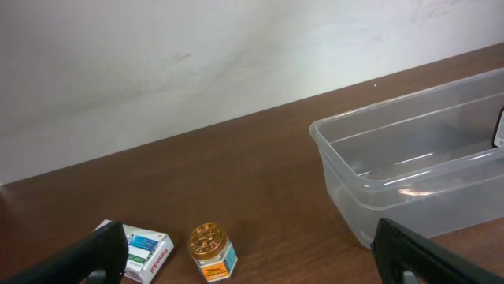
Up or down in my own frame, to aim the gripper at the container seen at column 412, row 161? down
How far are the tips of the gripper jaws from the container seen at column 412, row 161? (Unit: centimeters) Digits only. 34.2
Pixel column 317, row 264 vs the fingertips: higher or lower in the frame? lower
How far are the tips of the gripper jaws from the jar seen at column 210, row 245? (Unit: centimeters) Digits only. 17.7
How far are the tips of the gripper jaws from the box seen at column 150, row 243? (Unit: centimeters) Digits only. 25.4
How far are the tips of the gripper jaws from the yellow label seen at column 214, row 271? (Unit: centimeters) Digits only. 19.7
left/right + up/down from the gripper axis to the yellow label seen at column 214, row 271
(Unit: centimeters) left: 3.9 and down: 16.2
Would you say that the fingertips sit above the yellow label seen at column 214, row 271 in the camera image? yes
